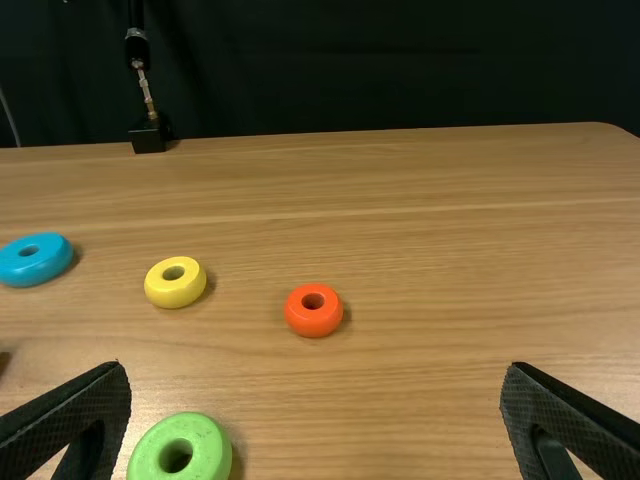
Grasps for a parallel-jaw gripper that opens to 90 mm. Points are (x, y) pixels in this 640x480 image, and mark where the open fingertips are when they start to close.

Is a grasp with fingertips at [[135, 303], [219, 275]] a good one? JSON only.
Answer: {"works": true}

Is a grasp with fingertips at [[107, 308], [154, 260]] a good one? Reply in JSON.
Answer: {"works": false, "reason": "misses"}

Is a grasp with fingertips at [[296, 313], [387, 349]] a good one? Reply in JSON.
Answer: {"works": false, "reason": "finger_hits_object"}

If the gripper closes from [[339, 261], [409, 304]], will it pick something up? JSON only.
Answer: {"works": false, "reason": "misses"}

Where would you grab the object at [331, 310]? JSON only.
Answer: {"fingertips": [[271, 319], [357, 315]]}

